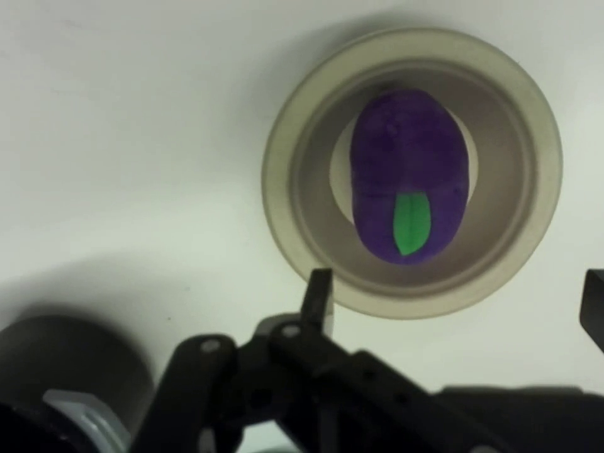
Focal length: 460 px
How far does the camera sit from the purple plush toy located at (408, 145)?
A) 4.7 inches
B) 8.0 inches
B) 8.0 inches
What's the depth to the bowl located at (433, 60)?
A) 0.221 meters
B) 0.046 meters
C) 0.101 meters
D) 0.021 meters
A) 0.221 meters
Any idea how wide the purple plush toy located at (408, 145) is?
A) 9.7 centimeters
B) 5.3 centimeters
B) 5.3 centimeters
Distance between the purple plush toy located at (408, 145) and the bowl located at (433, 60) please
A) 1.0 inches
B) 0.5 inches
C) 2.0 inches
C) 2.0 inches
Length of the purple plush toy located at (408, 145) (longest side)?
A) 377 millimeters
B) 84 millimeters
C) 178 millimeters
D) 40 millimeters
B) 84 millimeters
